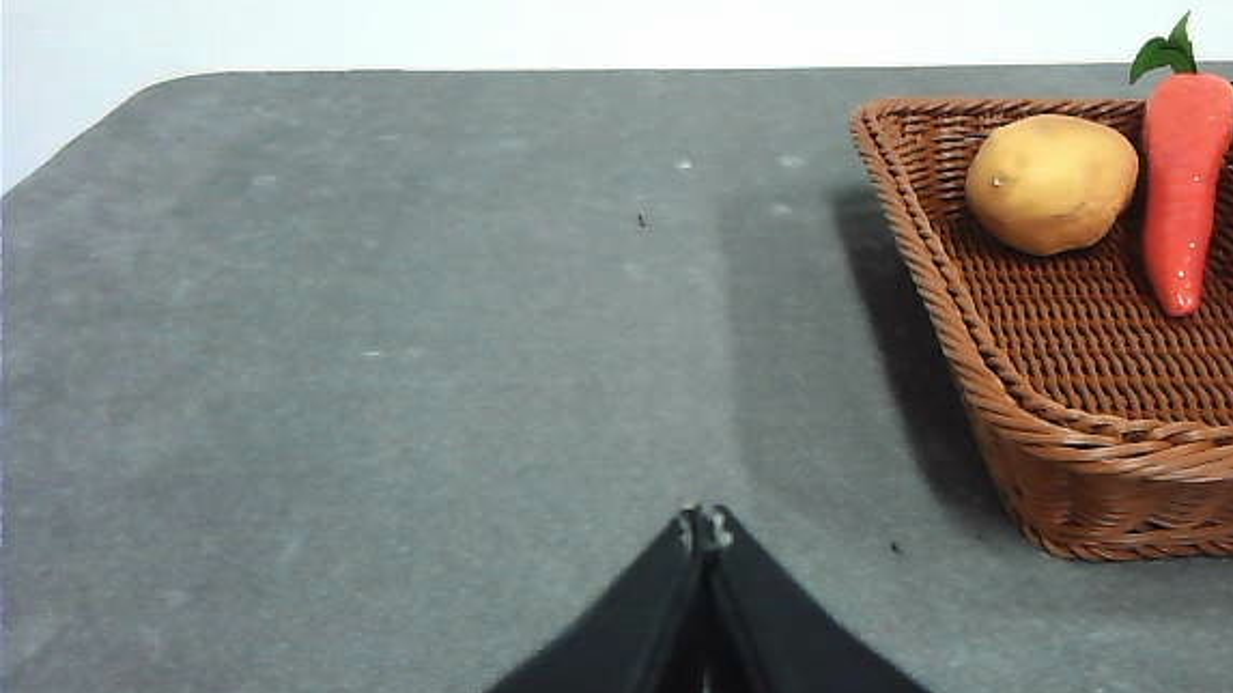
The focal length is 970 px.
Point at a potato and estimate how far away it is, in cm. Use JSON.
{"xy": [1049, 179], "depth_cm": 41.2}
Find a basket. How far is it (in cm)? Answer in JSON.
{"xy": [1145, 435], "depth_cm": 25.3}
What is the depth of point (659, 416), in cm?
35.8
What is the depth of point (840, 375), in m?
0.383
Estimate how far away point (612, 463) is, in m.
0.334
